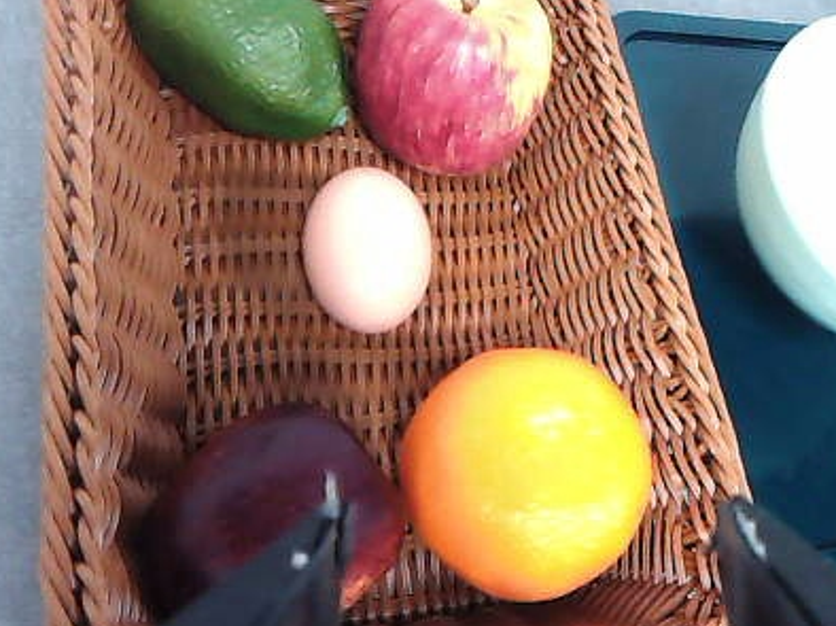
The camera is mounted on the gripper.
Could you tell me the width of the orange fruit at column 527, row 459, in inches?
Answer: It measures about 2.9 inches.
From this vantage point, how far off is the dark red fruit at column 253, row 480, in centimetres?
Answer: That's 24.9 centimetres.
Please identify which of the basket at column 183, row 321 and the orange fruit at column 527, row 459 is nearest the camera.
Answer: It looks like the orange fruit is nearer.
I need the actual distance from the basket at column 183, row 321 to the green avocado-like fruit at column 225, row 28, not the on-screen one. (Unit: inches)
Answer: Around 3.8 inches, point to point.
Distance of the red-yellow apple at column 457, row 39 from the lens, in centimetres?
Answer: Depth: 32.2 centimetres.
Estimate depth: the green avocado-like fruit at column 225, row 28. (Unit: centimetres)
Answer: About 31.9 centimetres from the camera.
